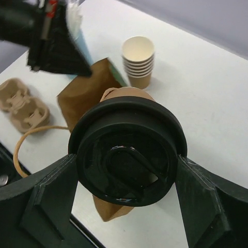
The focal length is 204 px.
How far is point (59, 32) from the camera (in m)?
0.27
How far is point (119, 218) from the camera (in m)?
0.51
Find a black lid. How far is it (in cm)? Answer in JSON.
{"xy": [127, 155], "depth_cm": 13.8}
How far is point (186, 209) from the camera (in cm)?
10.6
